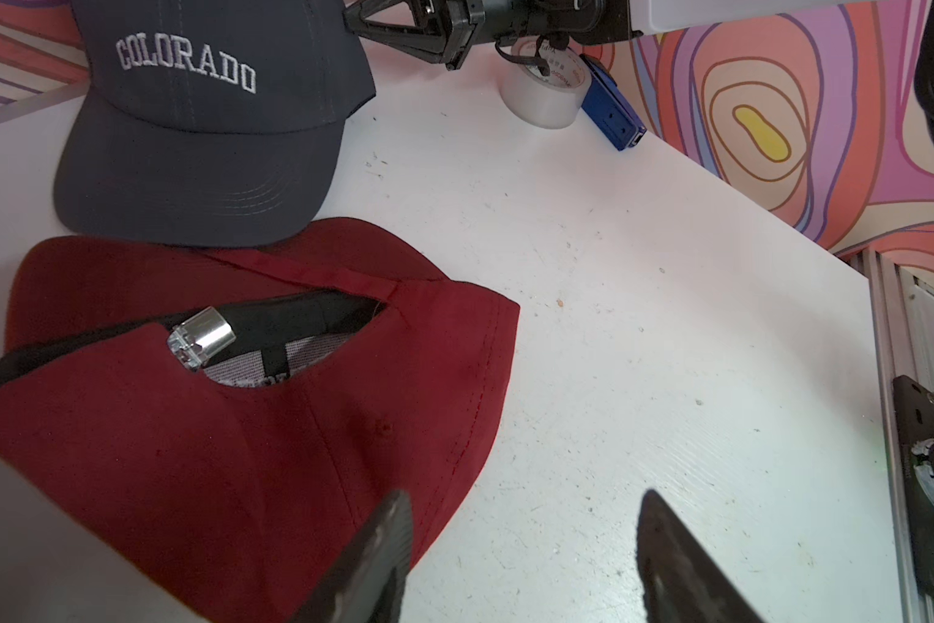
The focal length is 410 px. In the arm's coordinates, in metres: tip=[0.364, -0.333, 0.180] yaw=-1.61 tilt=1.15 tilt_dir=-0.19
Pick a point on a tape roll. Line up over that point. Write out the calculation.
Tape roll: at (543, 98)
Spot straight below the gripper: (423, 573)
Gap right in the picture ~ 0.069 m
Gap up in the picture ~ 0.402 m
Picture right, in the arm's axes = (cos(yaw), sin(yaw)) = (cos(-1.61), sin(-1.61)) = (-0.039, -0.999)
Picture up, in the arm's axes = (-sin(yaw), cos(yaw)) = (0.999, -0.039)
Move = gap right * picture right + gap up * picture up = 0.069 * (-0.039, -0.999) + 0.402 * (0.999, -0.039) = (0.399, -0.085) m
New position = tip + move = (0.364, -0.333) + (0.399, -0.085) = (0.763, -0.418) m
Distance to move = sqrt(0.399**2 + (-0.085)**2) = 0.408 m
Lined up to begin with (within 0.02 m)? 0.408 >= 0.02, so no
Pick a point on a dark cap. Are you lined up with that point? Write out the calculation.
Dark cap: at (229, 68)
Spot straight below the gripper: (423, 573)
Gap right in the picture ~ -0.177 m
Gap up in the picture ~ 0.262 m
Picture right, in the arm's axes = (cos(yaw), sin(yaw)) = (cos(-1.61), sin(-1.61)) = (-0.039, -0.999)
Picture up, in the arm's axes = (-sin(yaw), cos(yaw)) = (0.999, -0.039)
Move = gap right * picture right + gap up * picture up = -0.177 * (-0.039, -0.999) + 0.262 * (0.999, -0.039) = (0.269, 0.167) m
New position = tip + move = (0.364, -0.333) + (0.269, 0.167) = (0.633, -0.166) m
Distance to move = sqrt(0.269**2 + 0.167**2) = 0.317 m
Lined up (within 0.02 m)? 0.317 >= 0.02, so no
